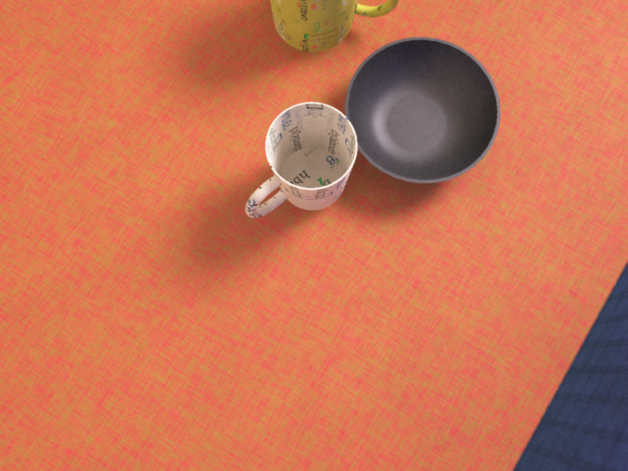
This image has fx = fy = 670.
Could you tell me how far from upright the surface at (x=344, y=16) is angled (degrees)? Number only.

1

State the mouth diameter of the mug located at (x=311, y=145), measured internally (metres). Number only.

0.074

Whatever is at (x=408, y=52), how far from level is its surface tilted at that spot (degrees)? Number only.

60

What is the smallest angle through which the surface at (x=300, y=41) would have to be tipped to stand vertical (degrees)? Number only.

2

